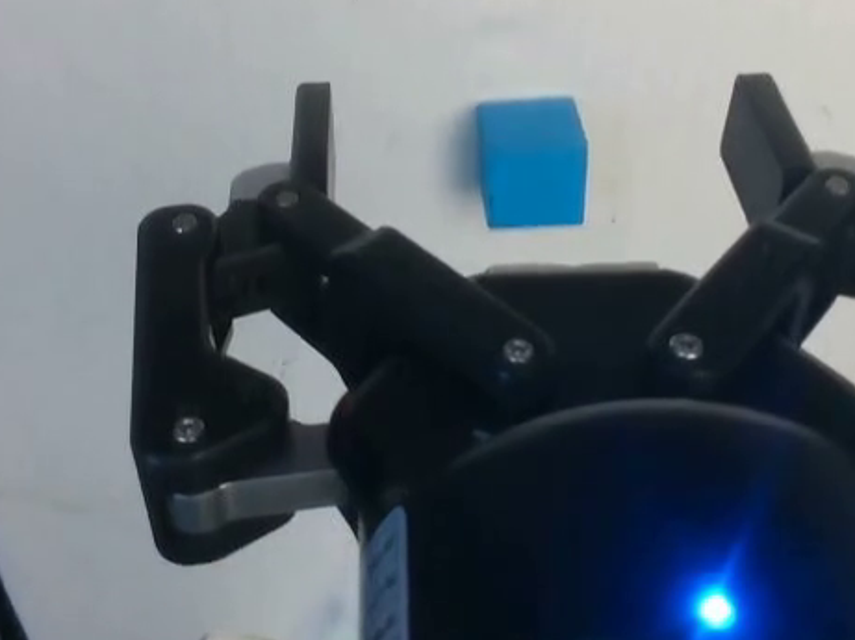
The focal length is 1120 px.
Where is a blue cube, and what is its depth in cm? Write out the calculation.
Location: (533, 164)
Opposite edges: (530, 98), (536, 224)
Apparent size = √((536 - 530)² + (224 - 98)²) = 126 px
Physical size ≈ 6.6 cm
Depth = focal length × physical size / apparent size = 1120 × 6.6 / 126 = 58.7 cm
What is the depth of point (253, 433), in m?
0.151
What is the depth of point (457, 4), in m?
0.553
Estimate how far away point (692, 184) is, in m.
0.624
